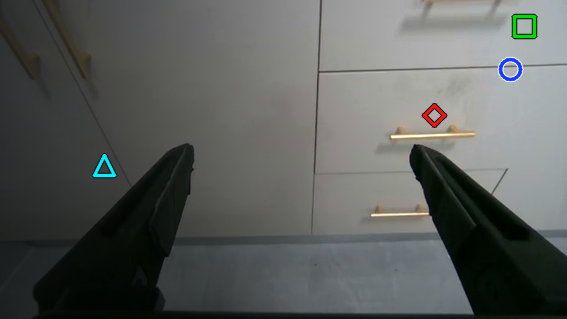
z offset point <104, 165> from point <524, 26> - 152 mm
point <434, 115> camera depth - 463 mm
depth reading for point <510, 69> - 417 mm
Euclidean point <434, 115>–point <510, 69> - 114 mm
